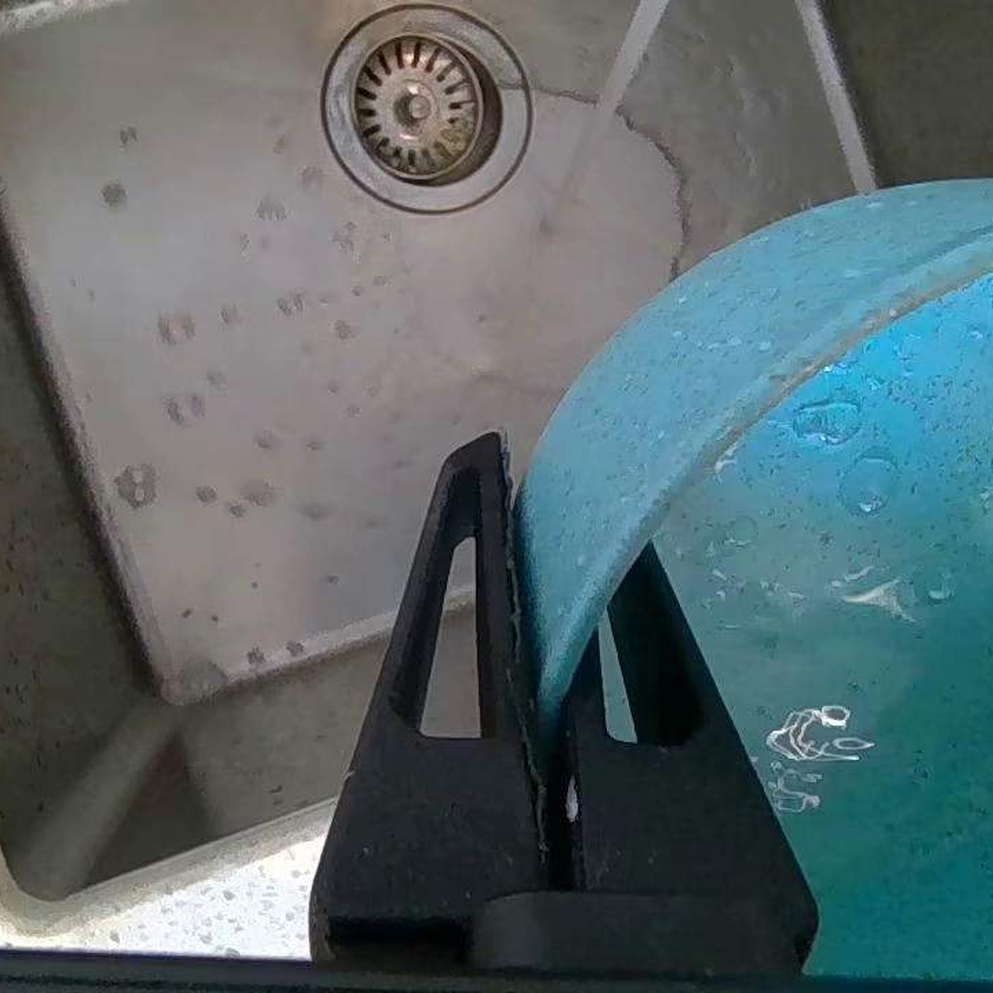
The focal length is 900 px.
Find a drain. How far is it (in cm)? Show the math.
Location: (424, 80)
Endpoints: (323, 108), (530, 108)
Size in the image = 530 − 323 = 207 px
True size ≈ 12.1 cm
Depth = focal length × true size / size in the image = 900 × 12.1 / 207 = 52.6 cm
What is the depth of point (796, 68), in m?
0.533
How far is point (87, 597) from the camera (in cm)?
43.8
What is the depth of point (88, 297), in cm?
49.0
